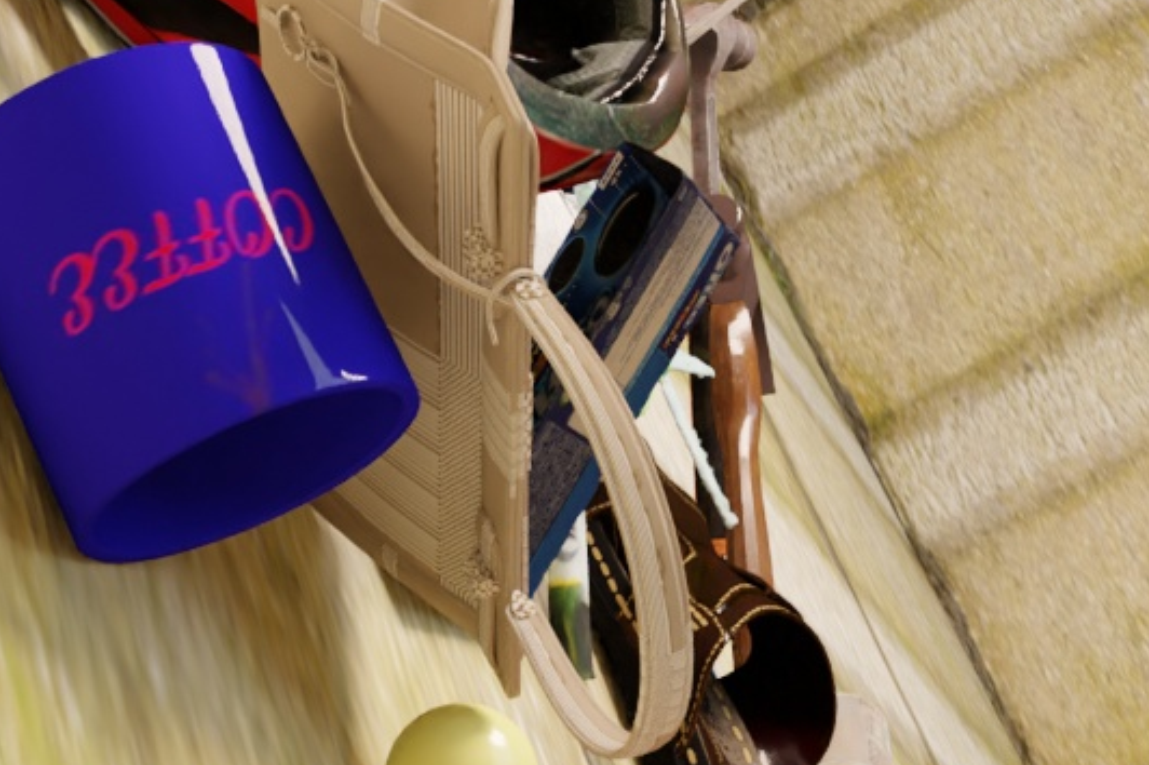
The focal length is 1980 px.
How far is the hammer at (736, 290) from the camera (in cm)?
112.3
